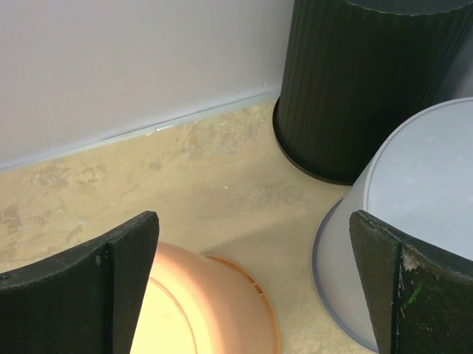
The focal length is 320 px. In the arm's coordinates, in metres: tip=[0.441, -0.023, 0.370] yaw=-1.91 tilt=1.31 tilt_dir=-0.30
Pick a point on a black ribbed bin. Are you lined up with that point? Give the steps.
Black ribbed bin: at (372, 47)
Spot straight below the gripper: (288, 289)
Gap right in the picture ≈ 0.100 m
Gap up in the picture ≈ 0.194 m
Picture right, in the arm's axes = (cos(yaw), sin(yaw)) = (cos(-1.91), sin(-1.91)) = (-0.333, -0.943)
Picture up, in the arm's axes = (-sin(yaw), cos(yaw)) = (0.943, -0.333)
Move = gap right · picture right + gap up · picture up = 0.100 · (-0.333, -0.943) + 0.194 · (0.943, -0.333) = (0.150, -0.159) m
New position = tip + move = (0.441, -0.023) + (0.150, -0.159) = (0.591, -0.182) m
Distance to move = √(0.150² + (-0.159)²) = 0.219 m
Lined up (within 0.02 m)? 0.219 ≥ 0.02, so no
